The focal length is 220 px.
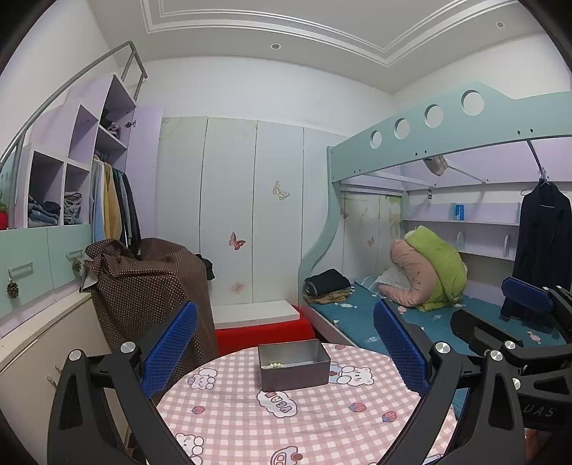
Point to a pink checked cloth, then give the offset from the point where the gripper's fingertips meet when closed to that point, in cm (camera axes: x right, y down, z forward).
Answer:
(286, 429), offset (-0.1, 29.4, 14.8)

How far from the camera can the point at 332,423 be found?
287 mm

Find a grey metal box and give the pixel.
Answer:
(294,366)

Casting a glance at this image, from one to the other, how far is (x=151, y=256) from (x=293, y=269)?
1.108 meters

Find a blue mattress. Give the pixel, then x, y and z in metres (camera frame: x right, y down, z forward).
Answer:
(411, 315), at (0.845, 0.515, 1.276)

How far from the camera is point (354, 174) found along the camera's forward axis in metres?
1.499

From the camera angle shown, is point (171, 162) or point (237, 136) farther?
point (237, 136)

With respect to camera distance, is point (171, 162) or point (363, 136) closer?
point (363, 136)

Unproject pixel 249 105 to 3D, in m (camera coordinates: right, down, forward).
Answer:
(-0.319, -1.131, 1.605)

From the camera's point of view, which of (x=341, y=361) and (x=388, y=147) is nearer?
(x=341, y=361)

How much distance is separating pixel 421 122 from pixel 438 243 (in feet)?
3.215

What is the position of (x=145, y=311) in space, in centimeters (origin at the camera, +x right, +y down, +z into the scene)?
(-61.1, 30.7, 77.5)

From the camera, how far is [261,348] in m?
0.467

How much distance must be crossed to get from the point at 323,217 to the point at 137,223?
1.470 m

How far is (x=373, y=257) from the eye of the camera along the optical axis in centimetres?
205.8

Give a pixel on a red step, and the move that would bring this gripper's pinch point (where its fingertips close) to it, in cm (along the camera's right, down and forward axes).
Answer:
(265, 333), offset (-15.0, 59.3, 126.2)

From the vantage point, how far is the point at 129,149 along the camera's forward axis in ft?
4.028

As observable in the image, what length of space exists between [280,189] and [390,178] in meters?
0.879

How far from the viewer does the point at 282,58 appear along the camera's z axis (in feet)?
5.282

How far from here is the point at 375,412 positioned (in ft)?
0.973

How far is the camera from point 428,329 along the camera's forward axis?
1.053m
